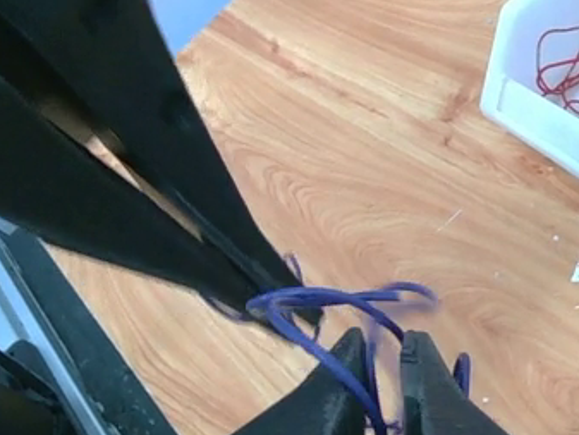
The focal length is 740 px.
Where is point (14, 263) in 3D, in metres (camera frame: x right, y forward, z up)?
(-0.233, 0.689, -0.042)

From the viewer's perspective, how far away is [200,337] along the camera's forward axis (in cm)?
51.3

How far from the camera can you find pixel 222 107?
0.653m

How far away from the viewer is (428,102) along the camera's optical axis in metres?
0.524

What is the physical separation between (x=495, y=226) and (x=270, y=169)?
19.9cm

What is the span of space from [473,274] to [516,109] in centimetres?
10.1

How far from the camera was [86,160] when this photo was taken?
15.0 cm

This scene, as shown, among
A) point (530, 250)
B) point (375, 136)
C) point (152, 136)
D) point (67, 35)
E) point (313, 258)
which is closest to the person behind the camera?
point (67, 35)

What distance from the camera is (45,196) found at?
14.7 cm

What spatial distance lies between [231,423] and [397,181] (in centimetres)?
19.0

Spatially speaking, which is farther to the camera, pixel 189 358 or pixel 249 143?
pixel 249 143

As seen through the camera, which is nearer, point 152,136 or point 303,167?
point 152,136

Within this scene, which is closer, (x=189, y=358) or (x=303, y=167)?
(x=189, y=358)

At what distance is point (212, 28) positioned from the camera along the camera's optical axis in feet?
2.416

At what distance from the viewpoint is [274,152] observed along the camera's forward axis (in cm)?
58.4

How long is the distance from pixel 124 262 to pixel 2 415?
0.354m

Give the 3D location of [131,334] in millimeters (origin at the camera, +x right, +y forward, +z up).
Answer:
(-109, 551, -84)

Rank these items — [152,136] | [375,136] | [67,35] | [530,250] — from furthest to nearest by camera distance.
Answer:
[375,136]
[530,250]
[152,136]
[67,35]

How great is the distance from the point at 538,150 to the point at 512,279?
0.304 ft

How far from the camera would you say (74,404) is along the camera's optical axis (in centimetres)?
54.2

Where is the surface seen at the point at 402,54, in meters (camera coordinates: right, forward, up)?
(0.089, 0.570, 0.126)

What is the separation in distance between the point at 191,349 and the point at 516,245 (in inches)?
9.00

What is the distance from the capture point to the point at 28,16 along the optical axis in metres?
0.129
